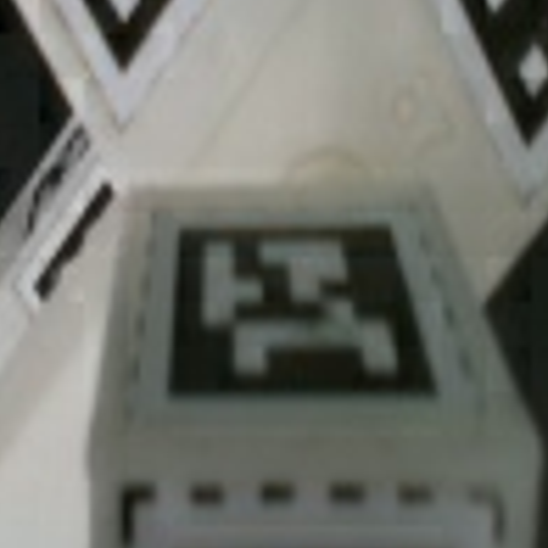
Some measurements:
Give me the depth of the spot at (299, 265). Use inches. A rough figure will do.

Around 3 inches.

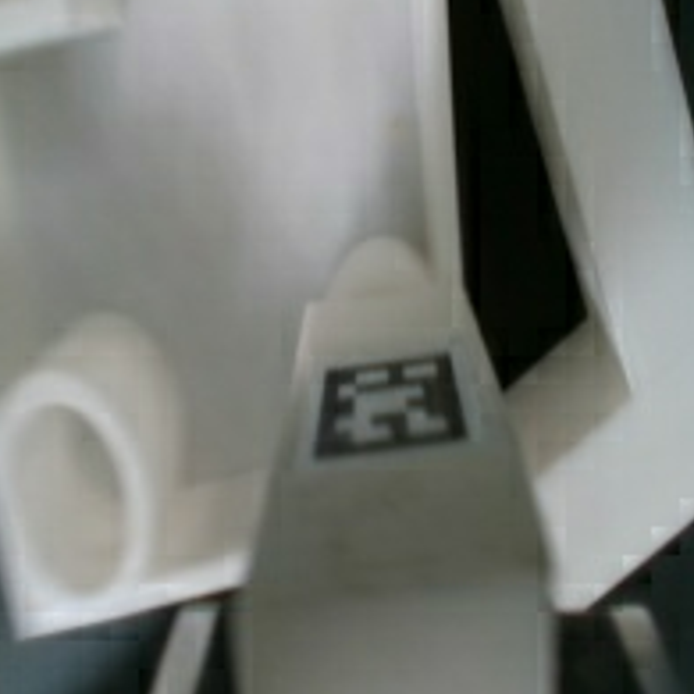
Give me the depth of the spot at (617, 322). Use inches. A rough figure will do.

Around 4 inches.

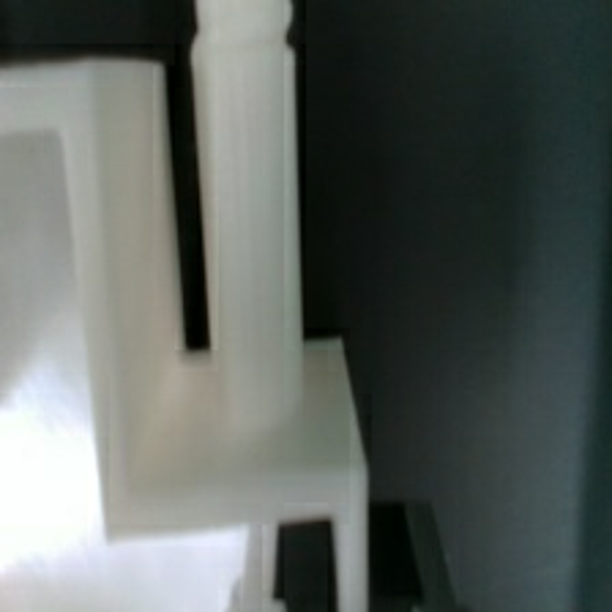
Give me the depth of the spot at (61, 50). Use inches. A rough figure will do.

Around 3 inches.

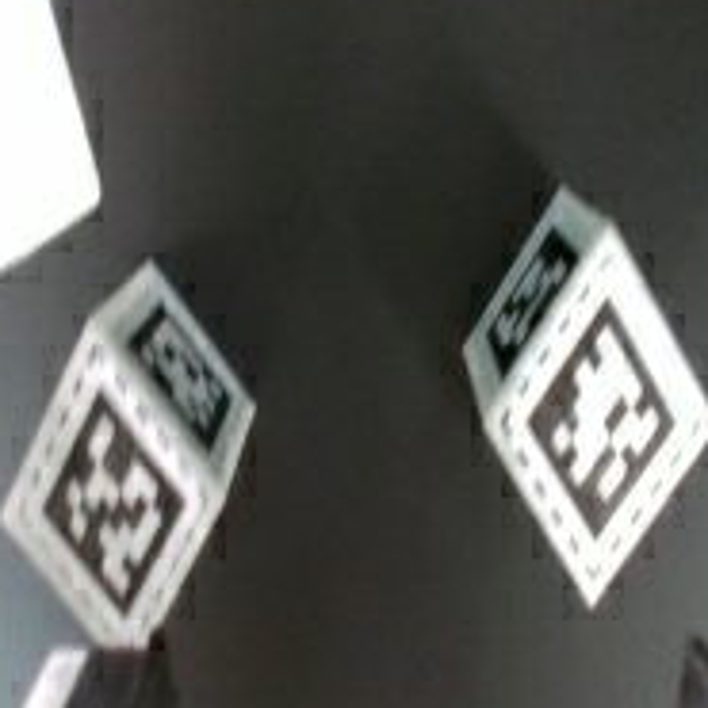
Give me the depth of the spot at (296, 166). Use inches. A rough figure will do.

Around 5 inches.

